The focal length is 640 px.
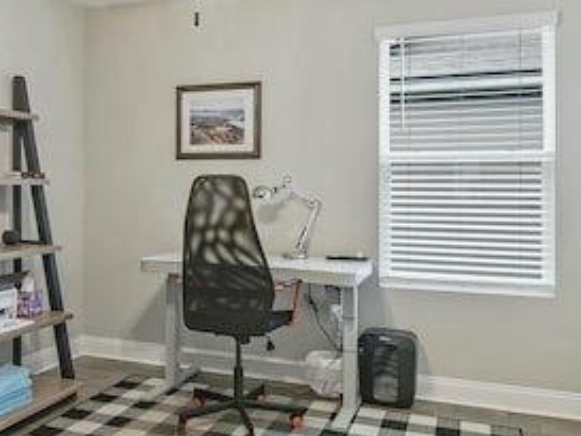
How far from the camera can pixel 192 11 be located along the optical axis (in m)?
4.16

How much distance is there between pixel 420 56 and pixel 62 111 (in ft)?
7.64

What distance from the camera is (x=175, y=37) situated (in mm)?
4219

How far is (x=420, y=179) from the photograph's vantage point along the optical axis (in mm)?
3862

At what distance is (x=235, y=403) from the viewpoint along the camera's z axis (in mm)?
3279

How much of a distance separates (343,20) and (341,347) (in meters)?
1.95

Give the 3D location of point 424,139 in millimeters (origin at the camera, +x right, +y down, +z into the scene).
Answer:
(753, -464, 3838)

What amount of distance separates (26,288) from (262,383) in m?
1.54

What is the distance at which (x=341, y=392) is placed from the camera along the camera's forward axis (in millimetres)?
3728

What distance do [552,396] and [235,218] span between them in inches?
78.4

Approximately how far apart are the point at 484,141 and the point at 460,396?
143 centimetres

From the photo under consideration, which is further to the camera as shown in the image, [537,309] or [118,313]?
[118,313]

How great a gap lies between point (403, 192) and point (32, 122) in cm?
226

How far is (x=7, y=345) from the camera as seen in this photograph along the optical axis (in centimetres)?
371

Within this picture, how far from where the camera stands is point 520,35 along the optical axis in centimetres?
366

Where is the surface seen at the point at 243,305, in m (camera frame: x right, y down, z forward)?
(-0.24, 0.41, 3.12)

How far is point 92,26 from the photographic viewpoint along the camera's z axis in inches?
172

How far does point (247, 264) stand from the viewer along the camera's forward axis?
308 cm

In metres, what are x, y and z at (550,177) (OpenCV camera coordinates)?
(1.37, -0.23, 3.66)
